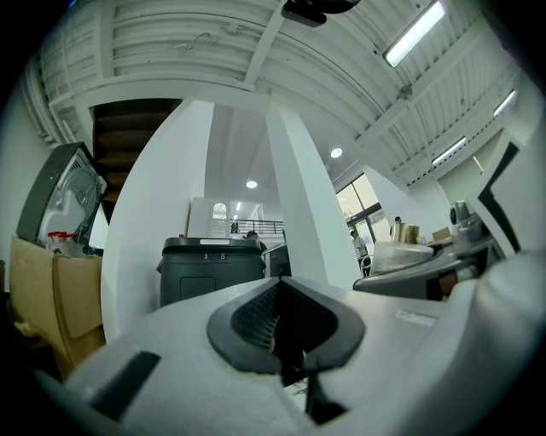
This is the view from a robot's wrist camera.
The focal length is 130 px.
(1) Of the spot at pixel 211,287 and the spot at pixel 205,113, which sits deeper in the scene?
Solution: the spot at pixel 205,113
(2) Give me the depth of the dark lidded bin. Roughly is fine.
Solution: around 517 millimetres
(3) Quick one: depth of the spot at pixel 381,163? Roughly is fine.
Solution: around 2224 millimetres
